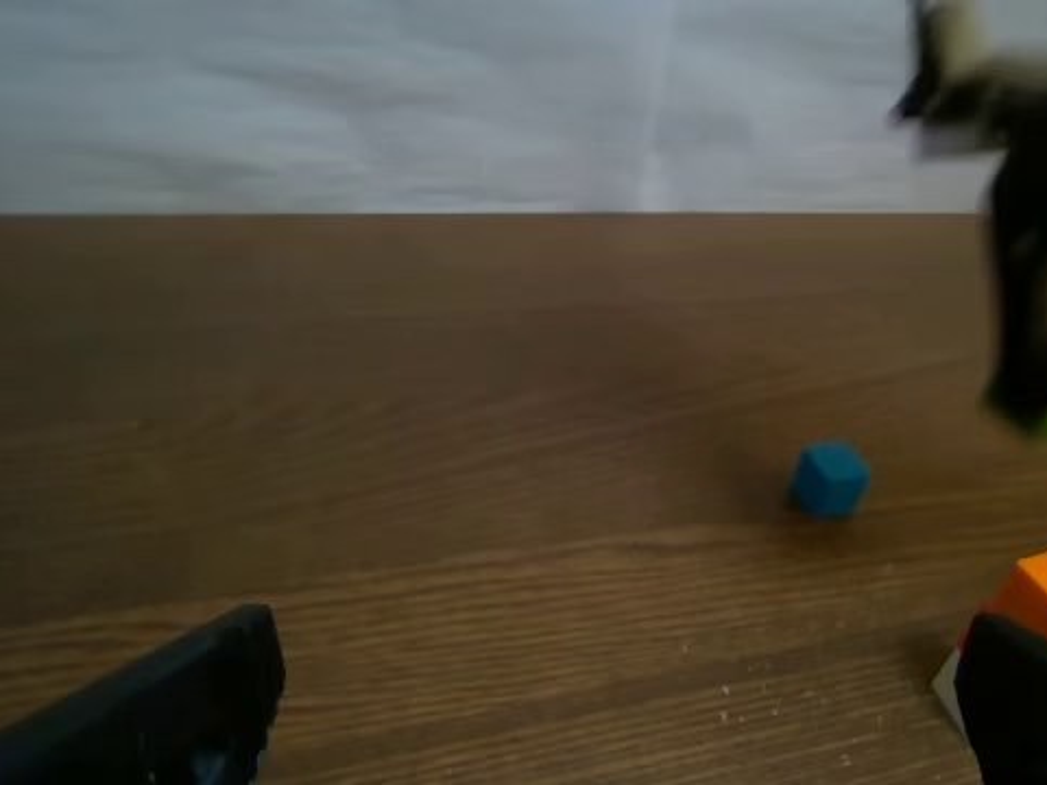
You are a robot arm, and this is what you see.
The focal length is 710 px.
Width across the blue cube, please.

0.038m

